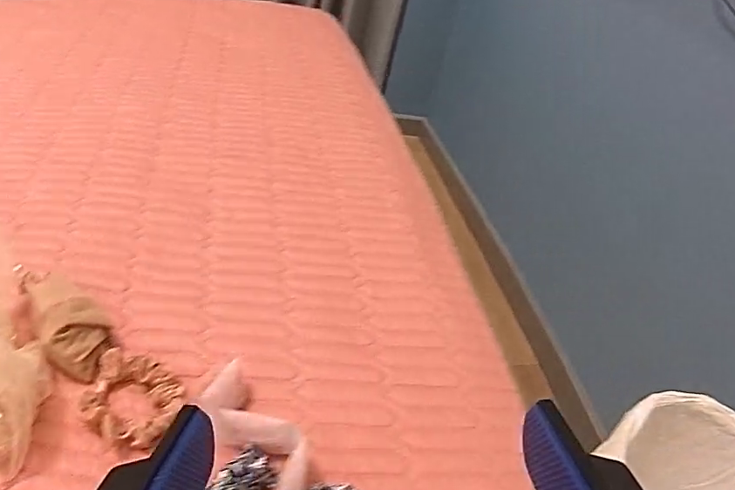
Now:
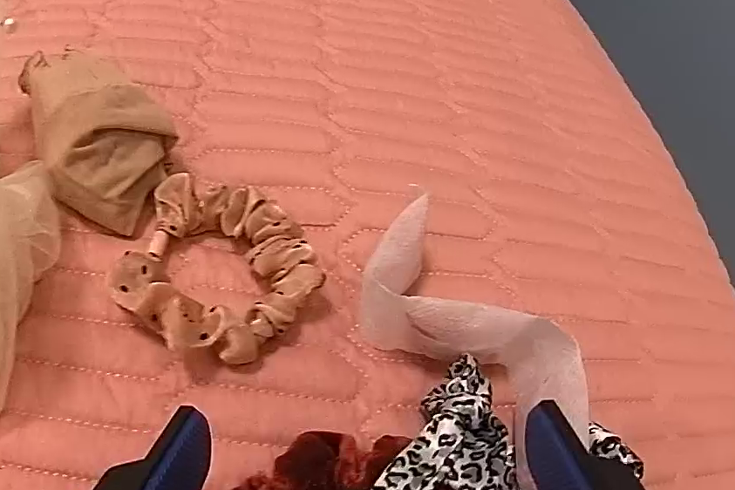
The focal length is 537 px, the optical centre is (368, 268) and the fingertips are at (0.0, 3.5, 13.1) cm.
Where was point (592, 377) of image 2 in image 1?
[352, 459]
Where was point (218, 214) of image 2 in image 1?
[133, 371]
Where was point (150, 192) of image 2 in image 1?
[97, 358]
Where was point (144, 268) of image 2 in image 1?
[95, 399]
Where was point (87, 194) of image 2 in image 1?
[64, 360]
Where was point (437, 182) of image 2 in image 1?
[265, 346]
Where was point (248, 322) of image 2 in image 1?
[146, 427]
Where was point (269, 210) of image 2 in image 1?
[161, 369]
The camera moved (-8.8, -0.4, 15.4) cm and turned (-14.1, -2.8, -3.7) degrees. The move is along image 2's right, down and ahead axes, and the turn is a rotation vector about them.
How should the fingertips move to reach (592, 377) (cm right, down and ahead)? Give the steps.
In image 1: (352, 459)
Lens distortion: too large to triangulate
Estimated depth ~ 20.0 cm
Right of the camera ~ 9.0 cm
Down from the camera ~ 4.4 cm
From the fingertips = (right, down, depth) - fingertips = (9.0, 4.4, 20.0) - (0.0, 3.5, 13.1) = (9.0, 0.9, 6.9) cm
Would the fingertips close on that exact spot? no
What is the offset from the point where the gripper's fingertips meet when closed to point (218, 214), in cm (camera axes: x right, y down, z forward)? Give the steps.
In image 1: (133, 371)
Lens distortion: too large to triangulate
Estimated depth ~ 18.9 cm
Right of the camera ~ -5.5 cm
Down from the camera ~ -2.0 cm
From the fingertips = (right, down, depth) - fingertips = (-5.5, -2.0, 18.9) - (0.0, 3.5, 13.1) = (-5.5, -5.5, 5.8) cm
Would the fingertips close on that exact spot? no
